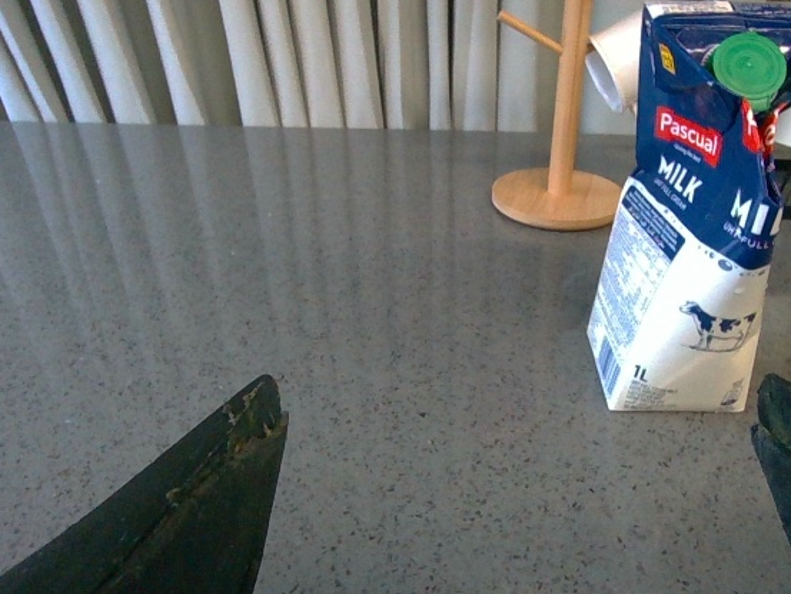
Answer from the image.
Question: How long is the milk at <694, 218> from one end to the other, in mm? Digits only.
Answer: 198

